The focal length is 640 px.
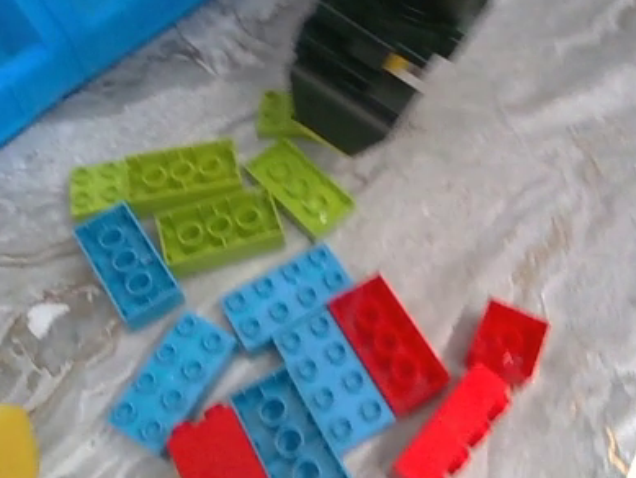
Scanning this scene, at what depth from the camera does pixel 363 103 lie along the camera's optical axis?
30.4 cm

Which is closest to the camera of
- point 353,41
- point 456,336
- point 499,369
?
point 353,41

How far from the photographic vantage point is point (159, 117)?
1.351 feet

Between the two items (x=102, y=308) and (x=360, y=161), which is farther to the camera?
(x=360, y=161)

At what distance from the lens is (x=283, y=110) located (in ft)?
1.314

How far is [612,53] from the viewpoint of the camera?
433 millimetres

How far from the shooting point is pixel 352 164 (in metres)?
0.391

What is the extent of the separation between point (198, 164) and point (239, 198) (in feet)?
0.125

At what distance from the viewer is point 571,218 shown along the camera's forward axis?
0.371 m

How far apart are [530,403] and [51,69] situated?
0.322 meters

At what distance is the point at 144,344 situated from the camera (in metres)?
0.340

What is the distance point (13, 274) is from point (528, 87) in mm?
337

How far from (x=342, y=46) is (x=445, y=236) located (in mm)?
129

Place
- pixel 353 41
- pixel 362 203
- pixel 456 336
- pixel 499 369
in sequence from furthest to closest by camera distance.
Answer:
pixel 362 203
pixel 456 336
pixel 499 369
pixel 353 41

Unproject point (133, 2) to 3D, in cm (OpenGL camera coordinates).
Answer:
(-11.3, 14.5, -38.8)

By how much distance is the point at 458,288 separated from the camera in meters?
0.351

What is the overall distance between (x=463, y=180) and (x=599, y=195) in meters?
0.081

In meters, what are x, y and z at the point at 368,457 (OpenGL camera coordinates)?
(0.024, -0.103, -0.309)

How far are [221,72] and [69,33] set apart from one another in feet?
0.327

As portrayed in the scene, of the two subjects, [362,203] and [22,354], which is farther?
[362,203]

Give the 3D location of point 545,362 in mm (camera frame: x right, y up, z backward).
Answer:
(117, -63, -331)

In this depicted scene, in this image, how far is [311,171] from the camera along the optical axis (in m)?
0.380

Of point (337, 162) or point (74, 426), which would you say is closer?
point (74, 426)
